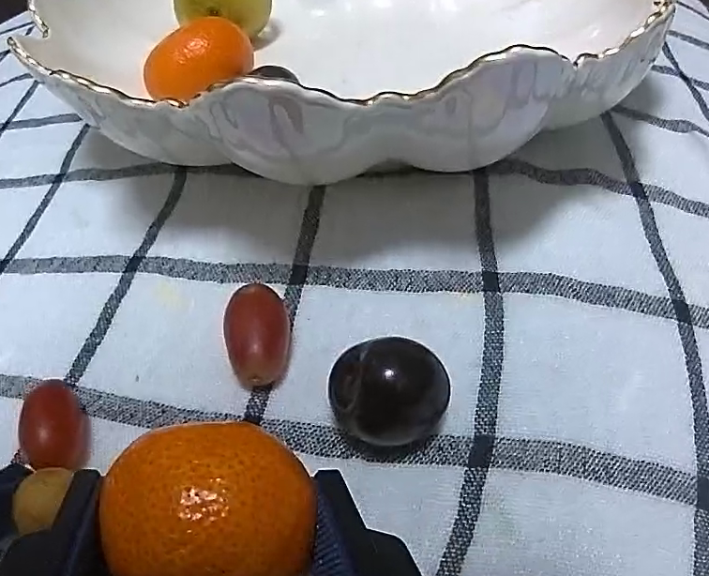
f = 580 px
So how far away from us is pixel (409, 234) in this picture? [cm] Approximately 18.7 centimeters.
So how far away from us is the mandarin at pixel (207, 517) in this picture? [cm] Approximately 9.1 centimeters.
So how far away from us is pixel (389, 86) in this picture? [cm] Approximately 23.2 centimeters.
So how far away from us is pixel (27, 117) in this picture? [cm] Approximately 27.3 centimeters.
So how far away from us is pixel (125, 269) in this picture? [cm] Approximately 18.9 centimeters.
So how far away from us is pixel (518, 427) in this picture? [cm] Approximately 13.9 centimeters.
